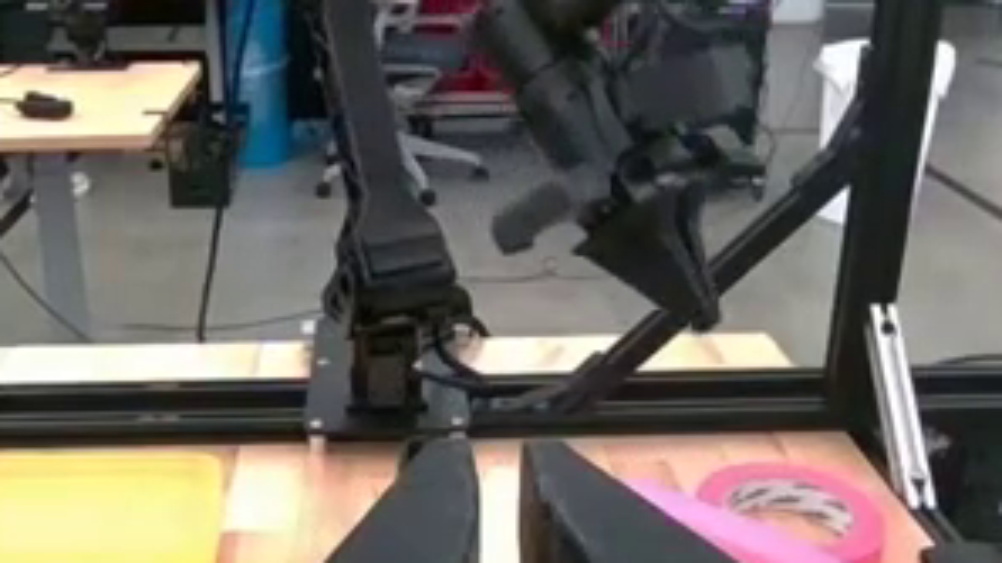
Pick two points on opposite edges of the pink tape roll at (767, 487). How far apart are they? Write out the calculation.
Real size ≈ 11.7 cm
Edge pixels: (724, 468), (884, 540)
Size in pixels = √((884 - 724)² + (540 - 468)²) = 175 px
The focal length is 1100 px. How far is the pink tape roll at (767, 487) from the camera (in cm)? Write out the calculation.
Distance = focal length · real size / size in pixels = 1100 · 11.7 / 175 = 73.5 cm
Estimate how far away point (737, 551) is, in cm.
62.3
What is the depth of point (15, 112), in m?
2.12
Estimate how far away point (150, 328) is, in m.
2.94
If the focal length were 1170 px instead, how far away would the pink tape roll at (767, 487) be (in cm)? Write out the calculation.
Distance = focal length · real size / size in pixels = 1170 · 11.7 / 175 = 78.2 cm
